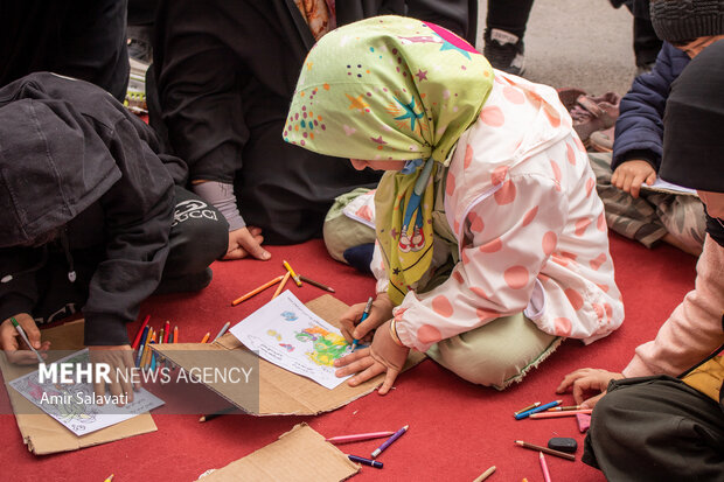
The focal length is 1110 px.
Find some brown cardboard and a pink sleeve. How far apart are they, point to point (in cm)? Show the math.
Brown cardboard: at (279, 378), depth ≈ 179.2 cm
Pink sleeve: at (491, 263), depth ≈ 170.4 cm
Gap in the image plane ≈ 38.0 cm
Depth gap = 179.2 − 170.4 = 8.8 cm
Total distance = √(gap in the image plane² + depth gap²) = √(38.0² + 8.8²) = 39.0 cm
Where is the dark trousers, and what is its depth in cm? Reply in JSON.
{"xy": [178, 270], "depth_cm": 200.5}
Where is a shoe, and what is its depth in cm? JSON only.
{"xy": [590, 111], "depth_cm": 253.4}
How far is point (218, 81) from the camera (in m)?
2.18
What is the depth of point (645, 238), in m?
2.23
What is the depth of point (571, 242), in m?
1.85
